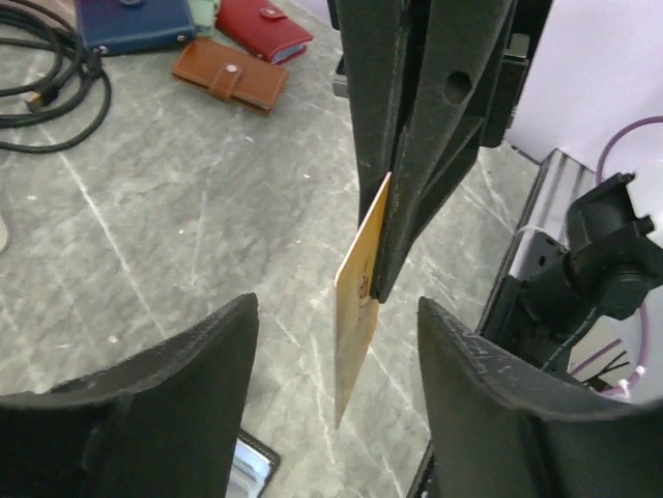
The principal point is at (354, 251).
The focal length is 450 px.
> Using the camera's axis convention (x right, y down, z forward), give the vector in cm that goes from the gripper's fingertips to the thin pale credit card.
(0.5, -0.8, -1.3)
